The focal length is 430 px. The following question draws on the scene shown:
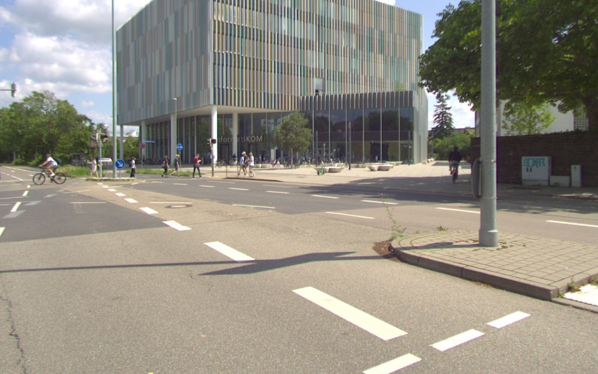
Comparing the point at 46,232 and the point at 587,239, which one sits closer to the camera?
the point at 587,239

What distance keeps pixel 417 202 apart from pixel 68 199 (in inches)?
513

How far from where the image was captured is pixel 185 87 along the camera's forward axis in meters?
62.0

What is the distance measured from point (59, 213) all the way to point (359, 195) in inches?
436

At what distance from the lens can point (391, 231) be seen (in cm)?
812

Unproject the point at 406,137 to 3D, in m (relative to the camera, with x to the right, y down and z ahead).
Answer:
(14.93, -6.68, 60.30)

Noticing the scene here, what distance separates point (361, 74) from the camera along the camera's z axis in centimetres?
7316

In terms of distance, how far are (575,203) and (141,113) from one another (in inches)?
2936

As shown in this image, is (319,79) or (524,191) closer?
(524,191)

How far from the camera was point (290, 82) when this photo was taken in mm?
64062

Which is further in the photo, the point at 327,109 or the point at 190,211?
the point at 327,109

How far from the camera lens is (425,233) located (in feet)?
24.4

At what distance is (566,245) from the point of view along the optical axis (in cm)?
604

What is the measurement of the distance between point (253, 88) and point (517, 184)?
44.3m

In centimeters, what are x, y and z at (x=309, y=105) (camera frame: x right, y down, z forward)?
(150, -1195, 6447)

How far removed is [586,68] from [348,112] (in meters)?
44.4

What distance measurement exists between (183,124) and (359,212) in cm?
6779

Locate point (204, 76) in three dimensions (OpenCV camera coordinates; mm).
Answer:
(-12746, -14368, 57230)

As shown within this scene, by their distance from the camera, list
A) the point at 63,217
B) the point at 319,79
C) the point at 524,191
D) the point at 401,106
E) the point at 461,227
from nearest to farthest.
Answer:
the point at 461,227
the point at 63,217
the point at 524,191
the point at 401,106
the point at 319,79

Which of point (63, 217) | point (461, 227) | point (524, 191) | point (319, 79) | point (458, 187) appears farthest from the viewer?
point (319, 79)

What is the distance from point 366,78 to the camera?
241ft

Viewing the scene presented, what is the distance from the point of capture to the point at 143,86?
7639 centimetres

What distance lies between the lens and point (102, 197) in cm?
1679
